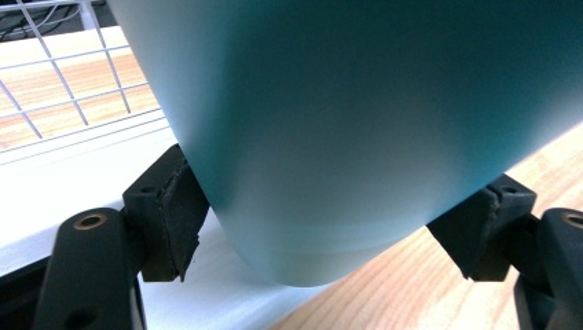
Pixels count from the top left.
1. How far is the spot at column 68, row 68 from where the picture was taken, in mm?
237
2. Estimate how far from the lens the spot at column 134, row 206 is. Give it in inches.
2.8
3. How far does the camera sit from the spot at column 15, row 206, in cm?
15.5
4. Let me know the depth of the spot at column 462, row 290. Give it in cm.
15.8
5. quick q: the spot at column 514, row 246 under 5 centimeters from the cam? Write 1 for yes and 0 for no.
0
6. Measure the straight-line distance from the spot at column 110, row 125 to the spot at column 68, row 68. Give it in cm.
8.5
